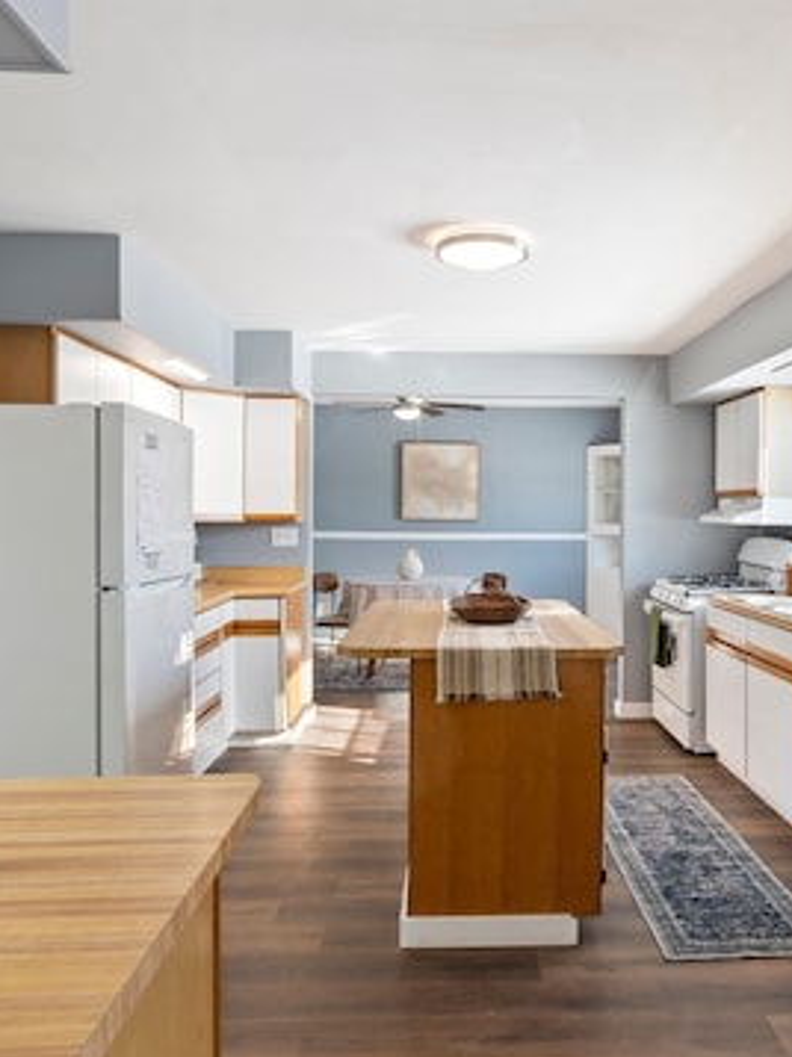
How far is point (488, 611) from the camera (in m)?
2.992
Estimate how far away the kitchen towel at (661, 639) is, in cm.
487.1
